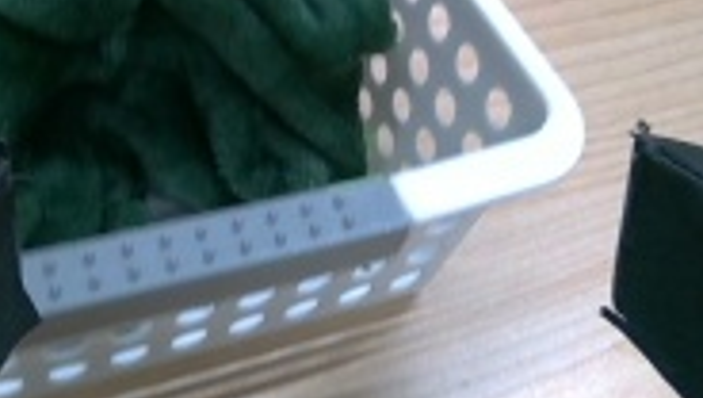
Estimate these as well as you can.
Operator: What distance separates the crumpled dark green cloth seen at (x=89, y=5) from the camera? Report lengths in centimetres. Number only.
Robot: 16.4
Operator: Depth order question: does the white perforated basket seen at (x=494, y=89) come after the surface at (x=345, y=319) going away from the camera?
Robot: No.
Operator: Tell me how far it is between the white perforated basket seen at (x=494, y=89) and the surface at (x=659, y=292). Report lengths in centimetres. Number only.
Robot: 9.9
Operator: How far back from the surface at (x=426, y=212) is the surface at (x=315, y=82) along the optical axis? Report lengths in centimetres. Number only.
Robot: 5.3
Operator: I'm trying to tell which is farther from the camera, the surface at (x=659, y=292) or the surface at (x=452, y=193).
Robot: surface at (x=452, y=193)
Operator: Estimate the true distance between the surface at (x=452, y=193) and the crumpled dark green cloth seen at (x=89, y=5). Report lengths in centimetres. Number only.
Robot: 8.2
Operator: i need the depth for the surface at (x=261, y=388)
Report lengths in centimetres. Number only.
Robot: 20.6
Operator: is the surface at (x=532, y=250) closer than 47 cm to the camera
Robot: Yes.
